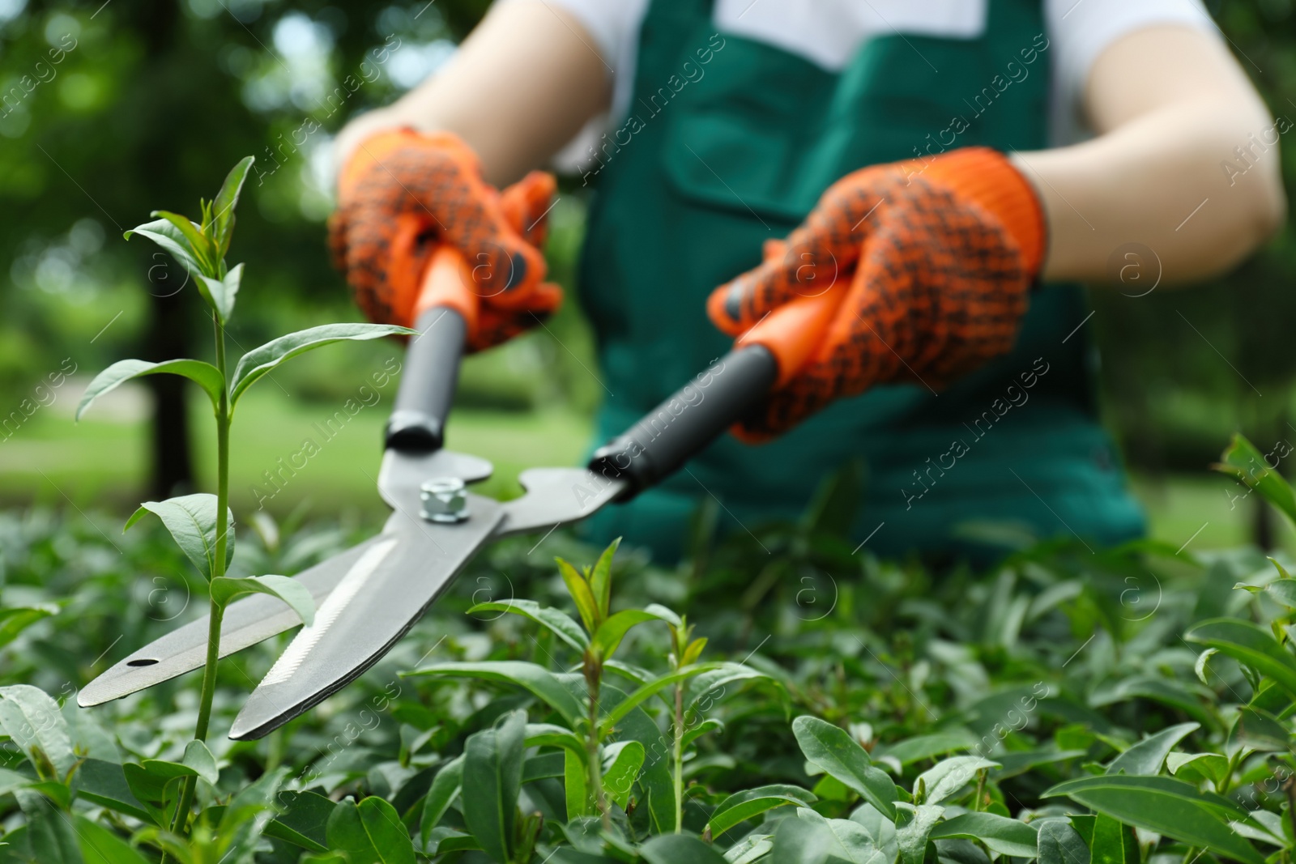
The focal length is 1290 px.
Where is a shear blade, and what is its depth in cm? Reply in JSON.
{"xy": [267, 609], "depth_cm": 53.7}
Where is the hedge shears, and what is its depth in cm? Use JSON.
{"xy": [450, 511], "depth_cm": 63.0}
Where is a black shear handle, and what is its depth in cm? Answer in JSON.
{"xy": [716, 397], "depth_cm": 71.4}
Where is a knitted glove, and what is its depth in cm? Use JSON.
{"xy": [897, 278], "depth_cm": 79.7}
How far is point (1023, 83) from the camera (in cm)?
100.3
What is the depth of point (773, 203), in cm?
98.0
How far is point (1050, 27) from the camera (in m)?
1.017
